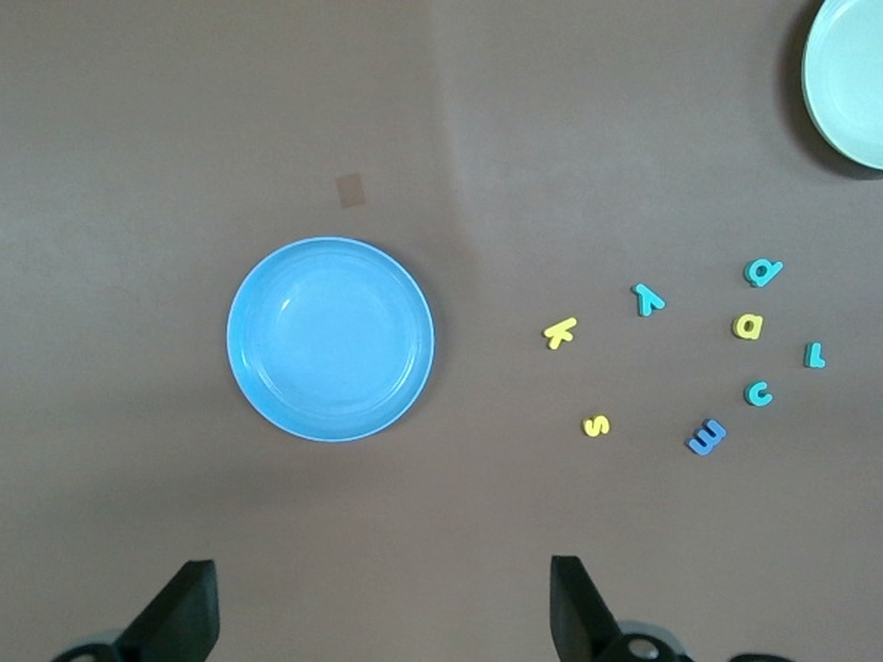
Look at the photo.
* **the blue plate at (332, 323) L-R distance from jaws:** 8 centimetres left.
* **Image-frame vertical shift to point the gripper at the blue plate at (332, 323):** Up.
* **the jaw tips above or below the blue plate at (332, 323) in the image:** Below.
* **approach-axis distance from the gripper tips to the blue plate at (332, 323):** 40 centimetres.
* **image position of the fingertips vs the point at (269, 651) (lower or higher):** Higher.
